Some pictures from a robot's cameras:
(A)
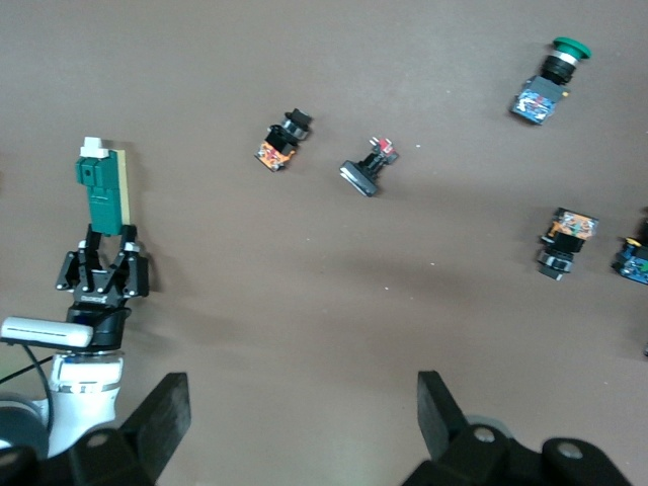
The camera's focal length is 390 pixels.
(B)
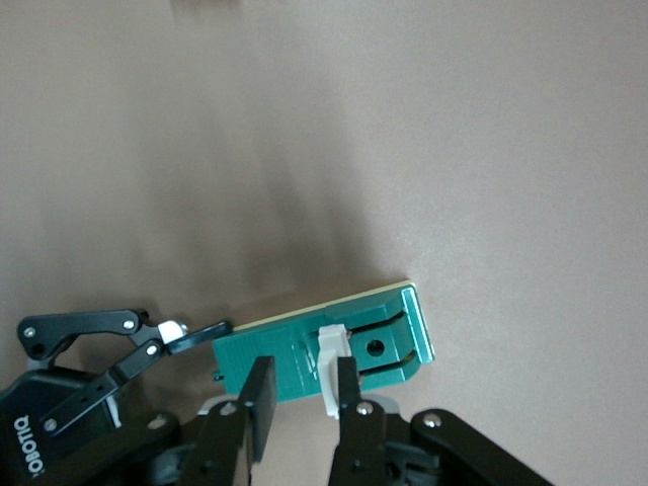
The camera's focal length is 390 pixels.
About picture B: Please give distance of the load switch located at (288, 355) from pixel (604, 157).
8.5 inches
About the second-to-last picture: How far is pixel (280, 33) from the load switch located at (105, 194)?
12.8 inches
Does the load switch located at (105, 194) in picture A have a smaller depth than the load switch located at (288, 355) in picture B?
Nope
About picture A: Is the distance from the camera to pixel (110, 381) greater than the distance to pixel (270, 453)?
Nope
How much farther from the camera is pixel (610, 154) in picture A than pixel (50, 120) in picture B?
6.2 inches
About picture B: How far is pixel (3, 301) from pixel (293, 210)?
8.2 inches
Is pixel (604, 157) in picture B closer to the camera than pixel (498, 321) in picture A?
Yep
